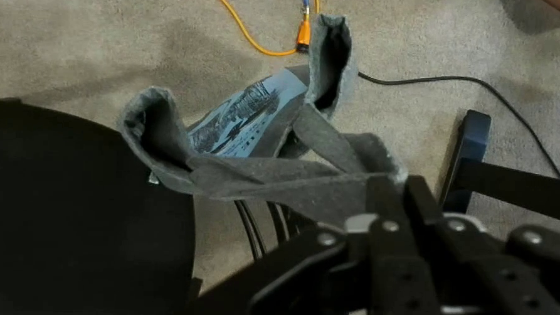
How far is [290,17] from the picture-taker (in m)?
1.205

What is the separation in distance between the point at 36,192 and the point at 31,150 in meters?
0.062

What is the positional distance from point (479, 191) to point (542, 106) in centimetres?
45.3

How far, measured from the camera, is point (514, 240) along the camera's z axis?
0.117 m

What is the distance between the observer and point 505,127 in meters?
1.361

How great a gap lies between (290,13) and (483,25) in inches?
22.62

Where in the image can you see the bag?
[248, 113]

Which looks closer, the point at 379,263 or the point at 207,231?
the point at 379,263

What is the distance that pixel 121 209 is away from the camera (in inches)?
28.69

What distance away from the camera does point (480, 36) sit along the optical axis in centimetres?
130.8

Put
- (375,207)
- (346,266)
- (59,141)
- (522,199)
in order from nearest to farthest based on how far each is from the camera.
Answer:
(346,266), (375,207), (59,141), (522,199)

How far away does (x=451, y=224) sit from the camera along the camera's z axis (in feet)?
0.411

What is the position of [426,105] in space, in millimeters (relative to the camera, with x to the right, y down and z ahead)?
(425, -152, 1307)

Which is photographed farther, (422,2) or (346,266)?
(422,2)

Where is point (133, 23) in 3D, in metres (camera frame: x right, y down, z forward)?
(-0.348, -0.322, 1.144)

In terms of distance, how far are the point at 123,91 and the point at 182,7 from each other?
0.822ft

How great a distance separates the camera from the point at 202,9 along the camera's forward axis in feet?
3.827

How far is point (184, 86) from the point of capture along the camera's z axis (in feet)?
3.885
